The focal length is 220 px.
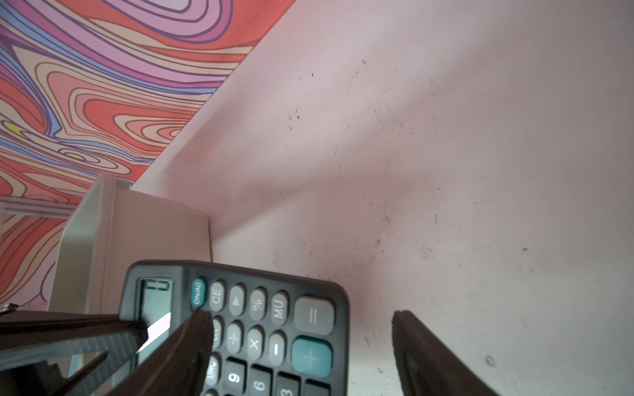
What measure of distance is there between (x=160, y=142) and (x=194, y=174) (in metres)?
0.234

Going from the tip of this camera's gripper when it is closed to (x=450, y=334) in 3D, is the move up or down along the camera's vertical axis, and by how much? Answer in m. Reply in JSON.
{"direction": "down", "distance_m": 0.043}

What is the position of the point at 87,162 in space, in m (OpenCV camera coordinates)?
(-0.574, -0.085, 0.582)

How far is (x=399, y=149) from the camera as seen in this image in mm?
210

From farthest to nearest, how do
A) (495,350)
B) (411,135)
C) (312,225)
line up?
(312,225), (411,135), (495,350)

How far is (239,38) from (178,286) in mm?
429

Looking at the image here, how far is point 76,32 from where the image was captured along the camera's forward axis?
0.359 meters

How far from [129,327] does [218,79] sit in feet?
1.493

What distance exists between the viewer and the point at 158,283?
15.1 cm

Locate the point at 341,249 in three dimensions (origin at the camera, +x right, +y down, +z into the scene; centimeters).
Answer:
(3.6, 5.0, 22.6)

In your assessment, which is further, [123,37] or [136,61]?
[136,61]

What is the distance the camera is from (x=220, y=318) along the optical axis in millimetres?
137

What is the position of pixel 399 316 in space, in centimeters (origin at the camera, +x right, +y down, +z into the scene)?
(3.8, 4.5, 9.0)

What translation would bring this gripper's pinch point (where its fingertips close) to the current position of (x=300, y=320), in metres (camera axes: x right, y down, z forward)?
(-0.004, 0.015, 0.032)

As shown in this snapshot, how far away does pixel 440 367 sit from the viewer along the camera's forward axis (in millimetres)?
64

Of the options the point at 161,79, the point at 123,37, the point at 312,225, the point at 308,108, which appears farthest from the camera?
the point at 161,79

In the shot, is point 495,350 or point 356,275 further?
point 356,275

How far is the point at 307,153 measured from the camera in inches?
10.89

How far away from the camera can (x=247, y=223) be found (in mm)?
315

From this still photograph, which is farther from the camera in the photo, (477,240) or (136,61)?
(136,61)

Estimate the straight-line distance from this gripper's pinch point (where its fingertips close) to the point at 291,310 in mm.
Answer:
40

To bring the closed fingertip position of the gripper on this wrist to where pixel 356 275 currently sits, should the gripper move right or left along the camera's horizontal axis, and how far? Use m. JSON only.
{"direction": "right", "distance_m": 0.048}

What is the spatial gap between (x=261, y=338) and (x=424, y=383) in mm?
89

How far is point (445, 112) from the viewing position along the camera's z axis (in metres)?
0.192

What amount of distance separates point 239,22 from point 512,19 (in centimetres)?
38.9

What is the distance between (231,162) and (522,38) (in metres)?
0.357

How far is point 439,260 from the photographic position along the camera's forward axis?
17.4 cm
